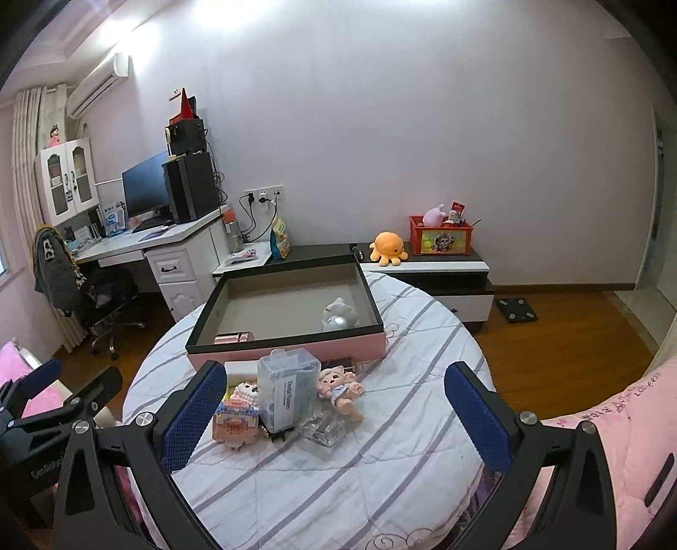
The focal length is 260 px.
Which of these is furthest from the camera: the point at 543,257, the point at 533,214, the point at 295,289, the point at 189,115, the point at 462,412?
the point at 543,257

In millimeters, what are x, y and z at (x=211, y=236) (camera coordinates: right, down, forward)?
(-682, -297, 1322)

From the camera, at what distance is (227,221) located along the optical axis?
4.700 ft

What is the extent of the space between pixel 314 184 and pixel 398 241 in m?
0.59

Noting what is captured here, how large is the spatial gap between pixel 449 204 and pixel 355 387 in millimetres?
1433

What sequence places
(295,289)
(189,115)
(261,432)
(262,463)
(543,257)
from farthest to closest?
(543,257)
(189,115)
(295,289)
(261,432)
(262,463)

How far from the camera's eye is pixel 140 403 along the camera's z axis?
0.29 metres

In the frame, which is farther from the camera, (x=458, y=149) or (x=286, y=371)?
(x=458, y=149)

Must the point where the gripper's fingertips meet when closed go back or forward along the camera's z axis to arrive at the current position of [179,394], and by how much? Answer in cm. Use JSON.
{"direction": "back", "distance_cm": 5.1}

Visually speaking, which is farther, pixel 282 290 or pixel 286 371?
pixel 282 290

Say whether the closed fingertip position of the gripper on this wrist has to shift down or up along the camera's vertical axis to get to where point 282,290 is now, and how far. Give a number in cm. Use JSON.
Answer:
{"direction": "up", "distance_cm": 3.5}

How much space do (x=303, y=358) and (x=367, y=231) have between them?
135.4 cm

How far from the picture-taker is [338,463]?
0.740 feet

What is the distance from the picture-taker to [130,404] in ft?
0.93

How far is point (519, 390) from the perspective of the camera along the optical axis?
946 mm

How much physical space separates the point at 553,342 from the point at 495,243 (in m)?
0.74

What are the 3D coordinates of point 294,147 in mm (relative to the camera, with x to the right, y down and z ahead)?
(-223, -806, 1305)

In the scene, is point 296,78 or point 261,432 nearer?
point 261,432

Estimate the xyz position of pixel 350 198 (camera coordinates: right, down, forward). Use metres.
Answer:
(0.099, -0.524, 1.436)

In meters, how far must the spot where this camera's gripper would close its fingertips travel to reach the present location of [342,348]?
0.21

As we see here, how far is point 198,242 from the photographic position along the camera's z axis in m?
1.21

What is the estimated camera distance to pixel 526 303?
1.45 m

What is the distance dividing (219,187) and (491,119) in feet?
5.62

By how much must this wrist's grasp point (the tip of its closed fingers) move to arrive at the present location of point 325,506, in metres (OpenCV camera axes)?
(-0.009, 0.166, 0.053)

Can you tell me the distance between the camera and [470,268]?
1.18 m

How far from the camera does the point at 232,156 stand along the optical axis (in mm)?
1348

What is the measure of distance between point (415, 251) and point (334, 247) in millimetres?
467
